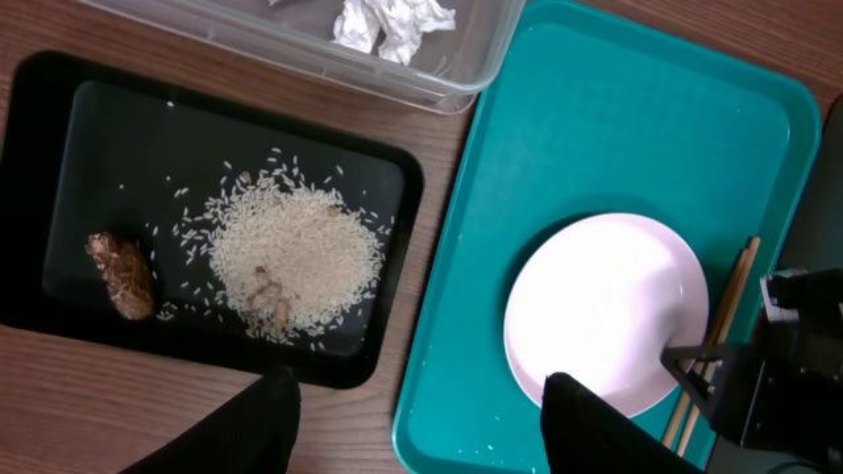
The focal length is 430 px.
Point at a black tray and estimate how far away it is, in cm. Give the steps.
Position in the image: (109, 131)
Endpoints: (160, 353), (227, 101)
Size in pixels = sqrt((227 - 160)^2 + (353 - 101)^2) = 261 px
Physical size ≈ 19.9 cm
Depth = focal length * physical size / size in pixels = 430 * 19.9 / 261 = 32.8 cm
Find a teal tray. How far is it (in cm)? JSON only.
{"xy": [634, 124], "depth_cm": 36.5}
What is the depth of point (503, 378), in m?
0.381
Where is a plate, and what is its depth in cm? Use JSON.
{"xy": [610, 291], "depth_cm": 38.0}
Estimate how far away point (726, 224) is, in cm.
39.0
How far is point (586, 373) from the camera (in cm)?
38.9
